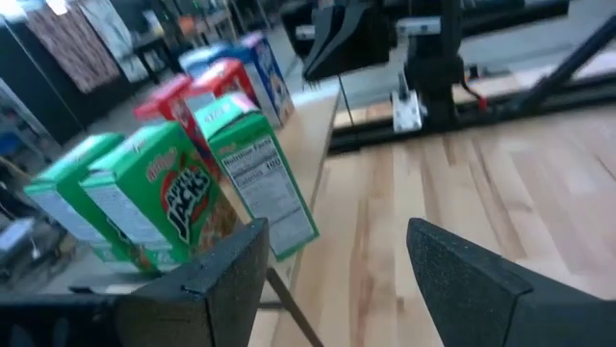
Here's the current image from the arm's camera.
Grasp planning: width of the green box located at (232, 123), in cm?
4.1
How far is the red box located at (225, 78) to the green box located at (232, 123), in cm?
14.2
Pick the farther one: the red box located at (225, 78) or the green box located at (232, 123).
red box
What length does the green box located at (232, 123) have, in cm?
13.1
